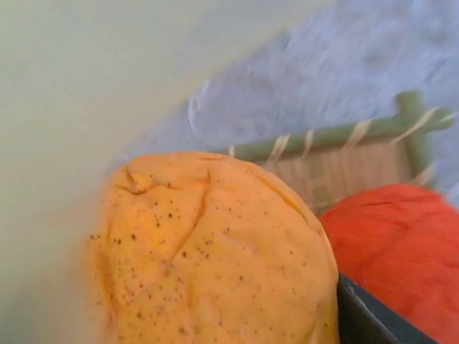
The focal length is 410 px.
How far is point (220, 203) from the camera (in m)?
0.09
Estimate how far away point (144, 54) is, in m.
0.19
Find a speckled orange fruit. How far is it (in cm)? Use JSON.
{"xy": [217, 282], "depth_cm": 7.7}
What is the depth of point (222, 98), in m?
0.19
